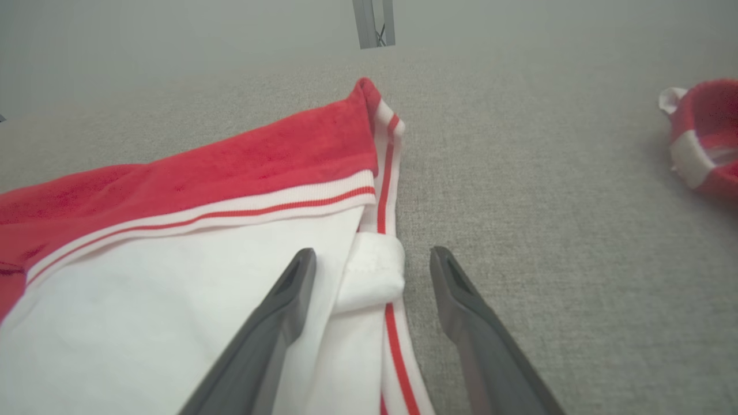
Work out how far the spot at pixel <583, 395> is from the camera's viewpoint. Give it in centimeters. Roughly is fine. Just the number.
9
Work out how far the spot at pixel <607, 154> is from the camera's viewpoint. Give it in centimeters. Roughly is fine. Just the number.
14
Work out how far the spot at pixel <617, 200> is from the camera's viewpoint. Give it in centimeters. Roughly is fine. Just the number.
13
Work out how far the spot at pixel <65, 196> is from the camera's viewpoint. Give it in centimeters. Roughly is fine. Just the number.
16
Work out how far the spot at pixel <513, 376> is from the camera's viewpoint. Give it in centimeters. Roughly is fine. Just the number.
6
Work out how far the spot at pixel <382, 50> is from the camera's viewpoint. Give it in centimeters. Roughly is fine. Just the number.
28
